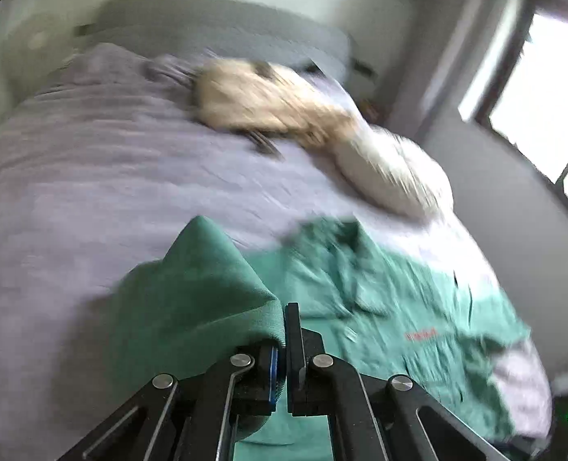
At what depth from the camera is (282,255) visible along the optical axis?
346 millimetres

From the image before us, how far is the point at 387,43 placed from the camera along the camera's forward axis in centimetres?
127.5

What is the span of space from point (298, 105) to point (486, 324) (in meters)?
0.722

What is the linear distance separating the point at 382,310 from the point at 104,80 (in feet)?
3.843

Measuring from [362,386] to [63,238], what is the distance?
1.262ft

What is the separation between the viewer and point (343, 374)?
0.067m

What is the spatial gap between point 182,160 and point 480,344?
26.59 inches

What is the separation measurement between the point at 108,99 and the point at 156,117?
0.248 metres

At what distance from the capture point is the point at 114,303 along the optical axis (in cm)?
23.0

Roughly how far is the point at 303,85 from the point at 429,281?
2.187 feet

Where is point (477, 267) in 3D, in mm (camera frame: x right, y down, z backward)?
(521, 92, -523)

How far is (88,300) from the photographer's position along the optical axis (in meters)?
0.216

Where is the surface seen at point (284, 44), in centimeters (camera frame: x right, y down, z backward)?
(0.7, -103.7, -111.7)

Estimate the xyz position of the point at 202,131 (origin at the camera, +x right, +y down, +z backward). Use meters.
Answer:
(-0.201, -0.249, -0.566)

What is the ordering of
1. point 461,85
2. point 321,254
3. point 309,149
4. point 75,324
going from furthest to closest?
1. point 461,85
2. point 309,149
3. point 321,254
4. point 75,324

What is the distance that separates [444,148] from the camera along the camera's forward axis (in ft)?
4.006

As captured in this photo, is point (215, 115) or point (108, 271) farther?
point (215, 115)

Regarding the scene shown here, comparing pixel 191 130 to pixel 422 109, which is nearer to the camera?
pixel 191 130

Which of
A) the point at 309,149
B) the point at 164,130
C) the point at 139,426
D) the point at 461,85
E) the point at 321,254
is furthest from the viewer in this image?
the point at 461,85

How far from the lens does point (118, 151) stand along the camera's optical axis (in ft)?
1.372

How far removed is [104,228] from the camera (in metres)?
0.291

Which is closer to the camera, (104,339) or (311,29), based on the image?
(104,339)

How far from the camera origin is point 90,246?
0.263 meters
